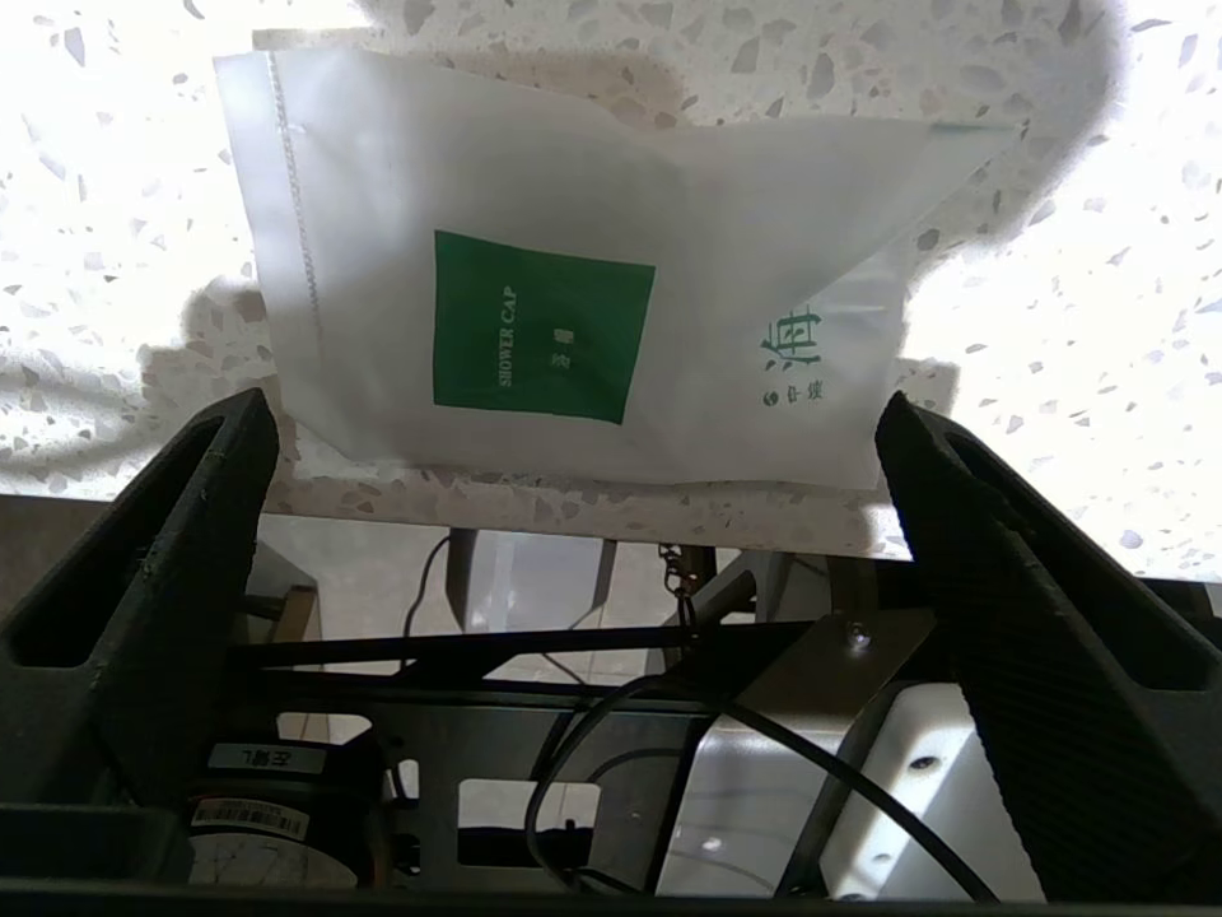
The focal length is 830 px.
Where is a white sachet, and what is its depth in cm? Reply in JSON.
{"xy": [575, 274], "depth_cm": 12.0}
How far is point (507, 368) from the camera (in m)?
0.129
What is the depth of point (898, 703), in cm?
30.9
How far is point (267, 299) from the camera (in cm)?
12.6
